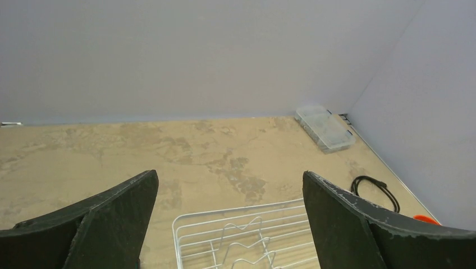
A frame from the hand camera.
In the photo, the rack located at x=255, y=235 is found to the right of the gripper.
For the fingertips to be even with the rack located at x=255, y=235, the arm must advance 115mm.
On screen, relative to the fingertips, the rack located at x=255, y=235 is lower.
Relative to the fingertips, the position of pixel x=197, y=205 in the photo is lower.
